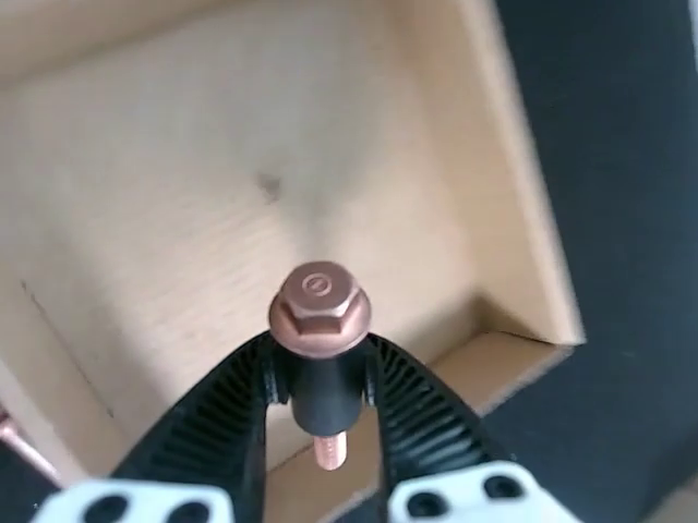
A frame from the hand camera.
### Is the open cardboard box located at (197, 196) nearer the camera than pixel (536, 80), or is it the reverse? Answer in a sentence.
Pretty sure it's the open cardboard box located at (197, 196).

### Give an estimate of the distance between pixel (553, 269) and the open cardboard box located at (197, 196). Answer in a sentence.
That's roughly 0.136 m.

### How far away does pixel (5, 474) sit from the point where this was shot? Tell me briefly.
0.154 m.

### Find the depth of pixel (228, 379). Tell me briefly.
Roughly 0.103 m from the viewpoint.

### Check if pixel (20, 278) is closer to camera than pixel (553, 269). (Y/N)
Y.

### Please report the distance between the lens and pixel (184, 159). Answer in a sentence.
The camera is 0.166 m from pixel (184, 159).

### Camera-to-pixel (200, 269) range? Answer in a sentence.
The depth is 0.171 m.

